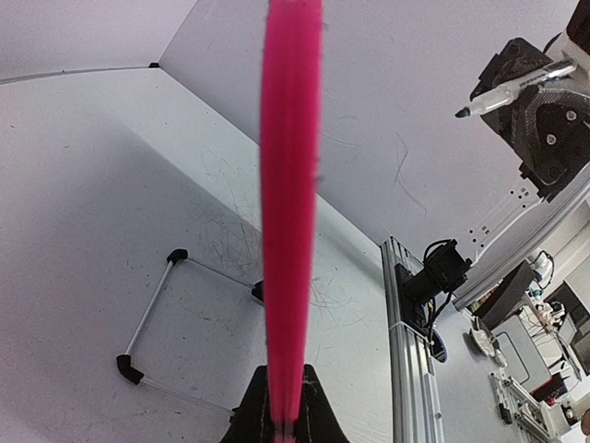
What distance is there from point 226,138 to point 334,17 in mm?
359

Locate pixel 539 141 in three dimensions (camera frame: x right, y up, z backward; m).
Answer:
(0.144, 0.042, -0.136)

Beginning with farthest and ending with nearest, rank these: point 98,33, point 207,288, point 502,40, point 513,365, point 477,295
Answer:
point 513,365 > point 477,295 > point 502,40 > point 98,33 > point 207,288

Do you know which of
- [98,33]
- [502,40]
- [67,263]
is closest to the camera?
[67,263]

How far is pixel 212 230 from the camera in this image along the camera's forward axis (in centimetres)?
39.5

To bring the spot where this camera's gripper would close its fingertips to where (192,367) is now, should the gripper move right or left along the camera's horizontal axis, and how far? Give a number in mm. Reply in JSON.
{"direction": "left", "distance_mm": 82}

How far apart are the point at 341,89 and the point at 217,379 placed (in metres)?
0.614

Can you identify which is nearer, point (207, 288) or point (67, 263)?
point (67, 263)

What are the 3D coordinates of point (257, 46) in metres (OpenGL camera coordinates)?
(-0.067, 0.387, -0.646)

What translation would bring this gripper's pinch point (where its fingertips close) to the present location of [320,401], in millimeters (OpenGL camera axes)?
(8, 4, 23)

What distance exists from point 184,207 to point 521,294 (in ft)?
5.420

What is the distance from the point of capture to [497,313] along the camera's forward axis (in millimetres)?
1166

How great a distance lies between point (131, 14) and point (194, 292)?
0.542 metres

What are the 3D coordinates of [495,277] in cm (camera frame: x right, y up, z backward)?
(57.7, -16.9, -72.8)

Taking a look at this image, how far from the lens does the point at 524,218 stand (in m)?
0.664

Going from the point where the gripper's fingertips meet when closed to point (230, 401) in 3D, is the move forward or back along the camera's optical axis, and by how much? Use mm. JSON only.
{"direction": "forward", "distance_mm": 145}

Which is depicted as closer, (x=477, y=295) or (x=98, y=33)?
(x=98, y=33)

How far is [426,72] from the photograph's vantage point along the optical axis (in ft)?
1.953

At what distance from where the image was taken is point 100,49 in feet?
1.552

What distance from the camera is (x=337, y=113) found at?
676 mm

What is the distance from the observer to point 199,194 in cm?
42.8

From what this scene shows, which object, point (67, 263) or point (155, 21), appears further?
point (155, 21)

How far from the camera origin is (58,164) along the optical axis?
0.940 ft

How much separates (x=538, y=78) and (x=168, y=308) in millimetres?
323

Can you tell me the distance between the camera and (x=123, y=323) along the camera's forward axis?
9.00 inches

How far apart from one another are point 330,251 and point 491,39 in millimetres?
600

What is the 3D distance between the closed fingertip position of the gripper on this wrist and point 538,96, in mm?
159
